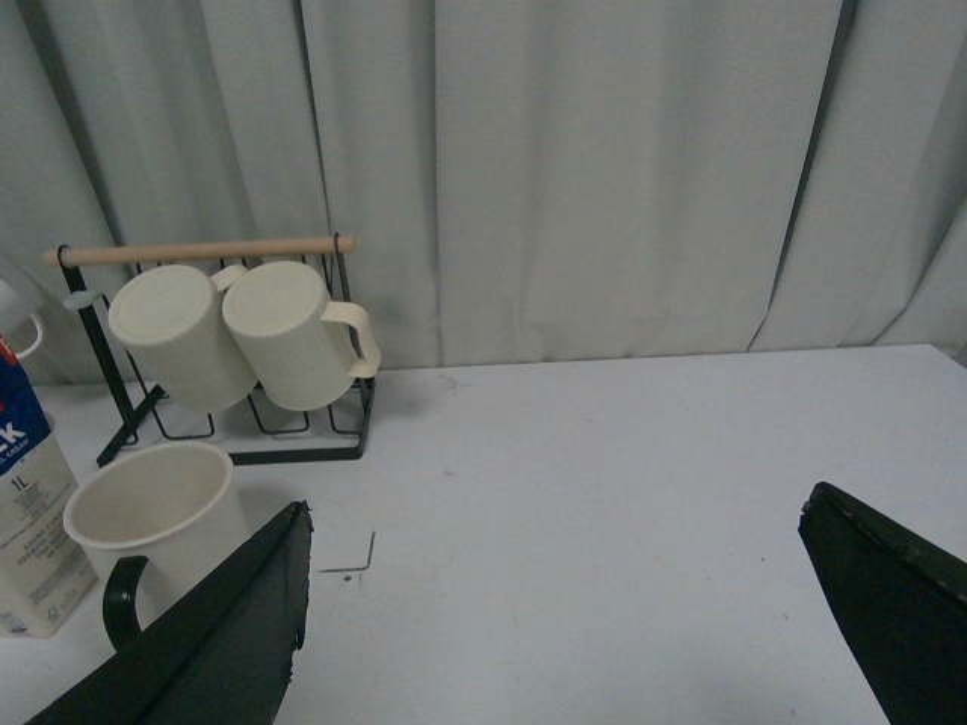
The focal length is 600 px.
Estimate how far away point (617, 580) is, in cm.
40.5
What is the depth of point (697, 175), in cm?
52.5
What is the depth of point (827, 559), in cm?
9.3
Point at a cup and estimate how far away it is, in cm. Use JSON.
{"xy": [287, 325], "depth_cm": 41.9}
